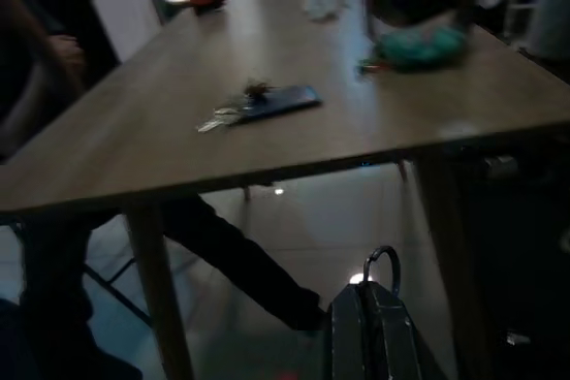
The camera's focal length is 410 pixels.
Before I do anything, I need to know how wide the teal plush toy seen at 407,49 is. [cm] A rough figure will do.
5 centimeters
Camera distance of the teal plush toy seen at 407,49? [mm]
473 millimeters
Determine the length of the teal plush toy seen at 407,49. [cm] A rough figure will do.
11 centimeters
